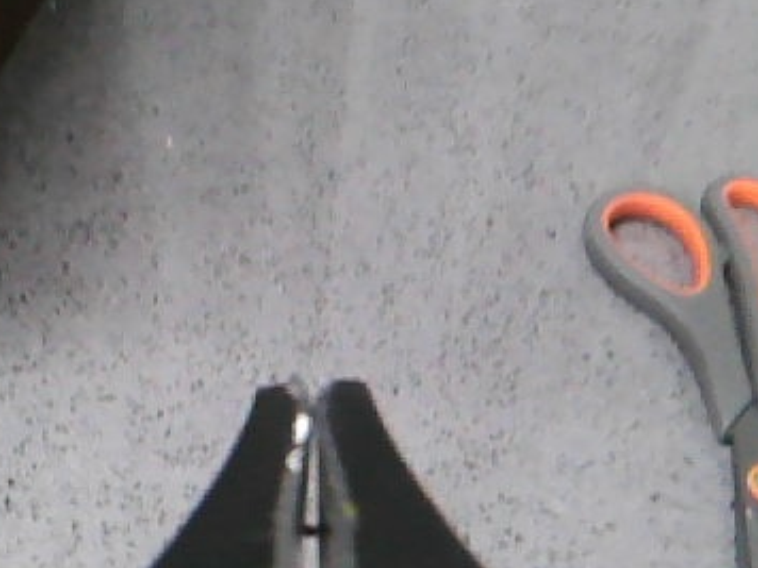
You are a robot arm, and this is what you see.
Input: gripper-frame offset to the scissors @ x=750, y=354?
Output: 0.129 m right; 0.086 m down; 0.168 m forward
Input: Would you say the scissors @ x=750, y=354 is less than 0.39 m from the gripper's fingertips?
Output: yes
